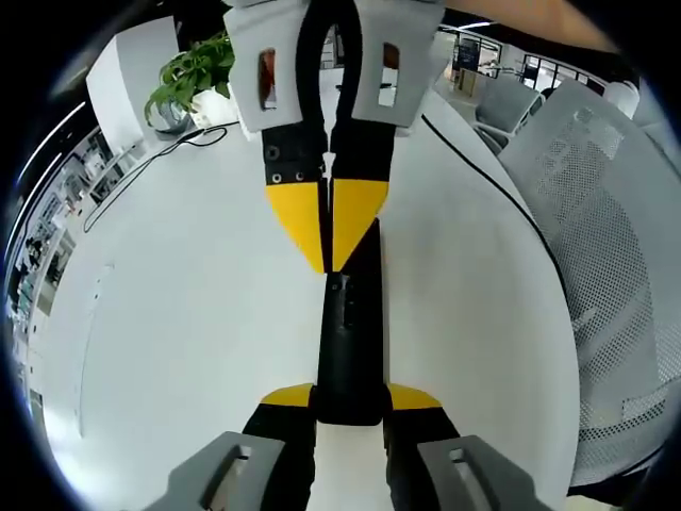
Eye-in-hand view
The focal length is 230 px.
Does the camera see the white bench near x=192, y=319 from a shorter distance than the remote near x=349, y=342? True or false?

False

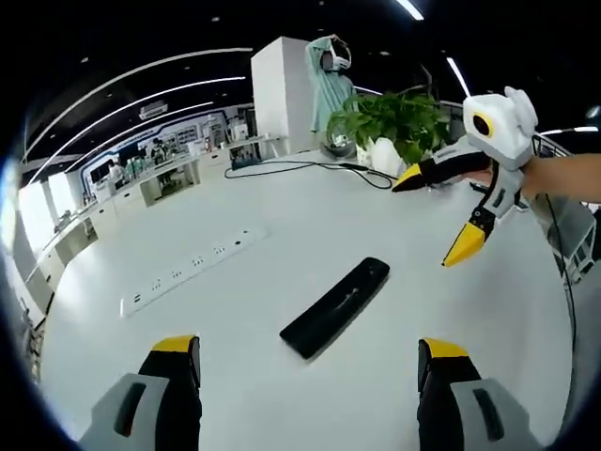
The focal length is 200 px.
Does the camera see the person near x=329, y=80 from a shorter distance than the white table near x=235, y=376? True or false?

False

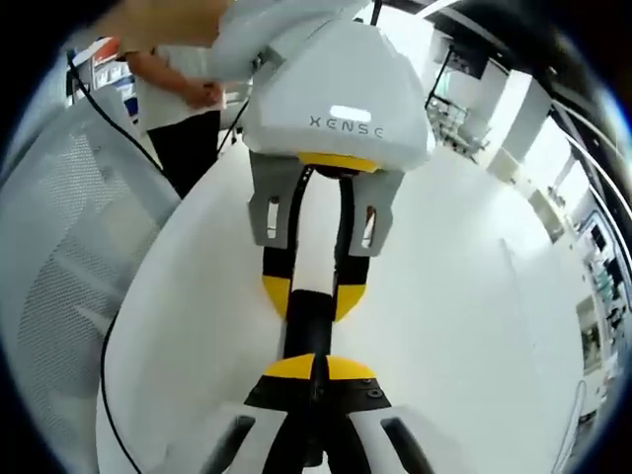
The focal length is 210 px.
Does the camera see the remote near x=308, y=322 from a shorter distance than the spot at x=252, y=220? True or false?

False

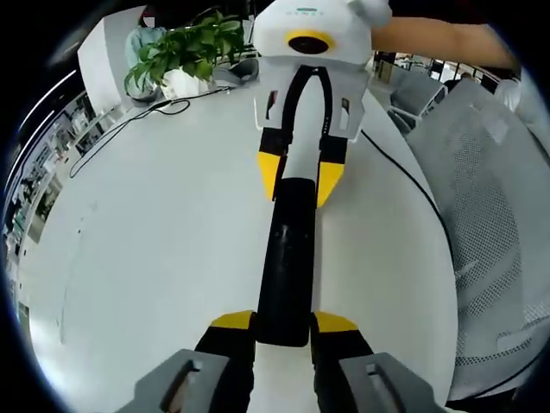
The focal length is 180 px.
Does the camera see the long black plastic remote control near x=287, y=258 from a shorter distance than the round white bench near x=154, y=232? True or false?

True

